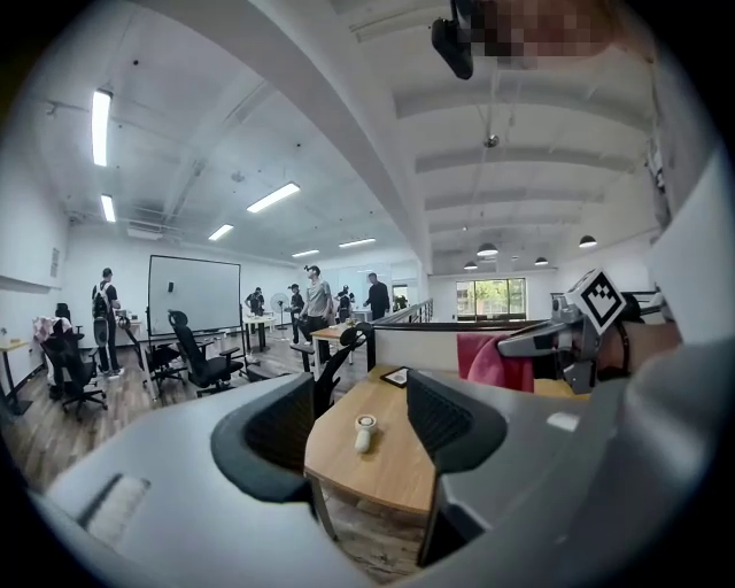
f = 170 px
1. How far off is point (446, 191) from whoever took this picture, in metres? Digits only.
3.94
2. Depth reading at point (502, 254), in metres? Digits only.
5.67
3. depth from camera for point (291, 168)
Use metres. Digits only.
2.92
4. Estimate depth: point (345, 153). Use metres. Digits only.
1.00
